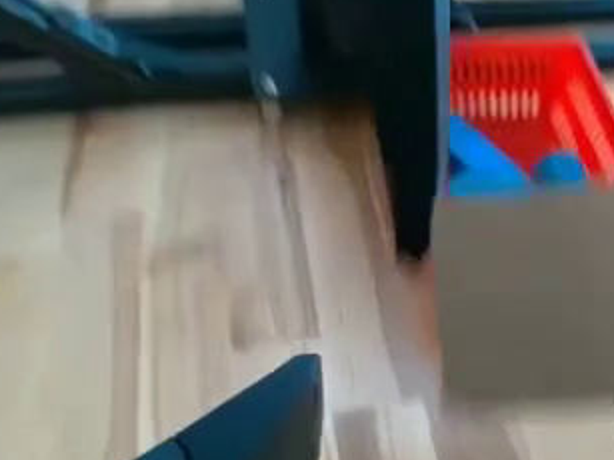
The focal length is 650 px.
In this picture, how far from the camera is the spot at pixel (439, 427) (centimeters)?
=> 29.4 centimeters.
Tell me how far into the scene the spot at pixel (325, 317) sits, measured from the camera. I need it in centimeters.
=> 33.5 centimeters.
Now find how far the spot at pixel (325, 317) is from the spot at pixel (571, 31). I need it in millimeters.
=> 297 millimeters.
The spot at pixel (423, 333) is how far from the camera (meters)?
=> 0.326 meters.
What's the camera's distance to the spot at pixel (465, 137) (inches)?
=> 15.3 inches.
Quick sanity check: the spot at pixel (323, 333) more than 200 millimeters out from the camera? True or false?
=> True.
